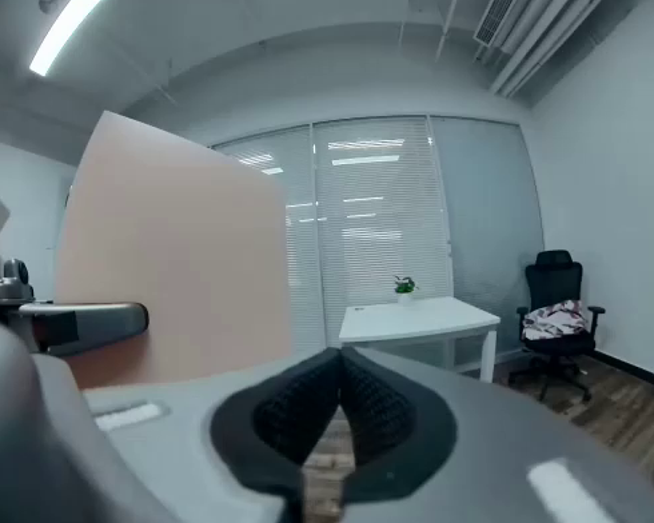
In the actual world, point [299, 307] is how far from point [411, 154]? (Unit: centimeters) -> roughly 165.0 centimeters
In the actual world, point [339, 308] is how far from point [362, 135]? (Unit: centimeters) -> roughly 153.9 centimeters
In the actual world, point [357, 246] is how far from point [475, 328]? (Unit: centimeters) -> roughly 104.4 centimeters
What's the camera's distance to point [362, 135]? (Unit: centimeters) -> 159.0 centimeters from the camera.
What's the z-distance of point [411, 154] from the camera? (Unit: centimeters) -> It's roughly 152.9 centimeters from the lens.
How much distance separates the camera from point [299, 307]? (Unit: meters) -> It's about 1.688 meters away.
